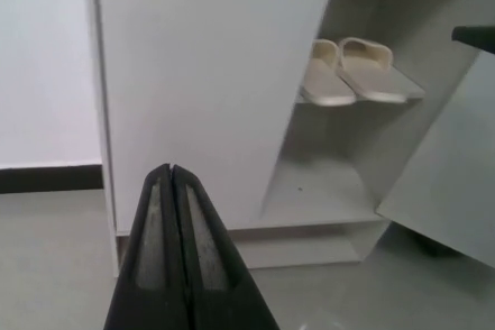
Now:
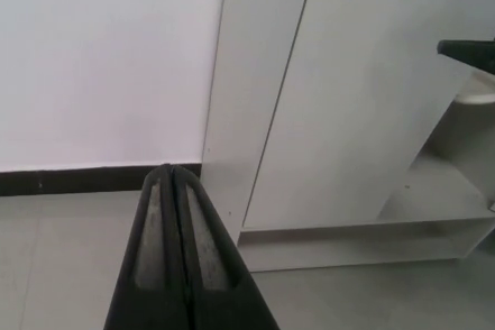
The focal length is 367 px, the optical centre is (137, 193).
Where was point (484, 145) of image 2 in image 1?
[372, 145]
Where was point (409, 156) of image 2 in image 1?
[271, 158]
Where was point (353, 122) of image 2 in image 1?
[192, 122]
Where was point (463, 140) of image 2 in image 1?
[357, 140]
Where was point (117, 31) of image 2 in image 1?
out of view
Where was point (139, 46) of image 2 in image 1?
[18, 46]
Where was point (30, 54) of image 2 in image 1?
out of view
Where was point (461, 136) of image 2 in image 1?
[356, 135]
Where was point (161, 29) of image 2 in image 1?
[37, 29]
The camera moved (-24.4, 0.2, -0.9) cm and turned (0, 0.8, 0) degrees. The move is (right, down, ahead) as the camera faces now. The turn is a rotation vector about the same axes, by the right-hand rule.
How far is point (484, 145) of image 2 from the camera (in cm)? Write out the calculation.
Match in image 1: (372, 145)
Lens distortion: too large to triangulate
Depth by eye ≈ 70.2 cm
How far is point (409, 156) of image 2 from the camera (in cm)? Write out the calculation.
Match in image 1: (271, 158)
Lens distortion: too large to triangulate
Depth by eye ≈ 58.2 cm
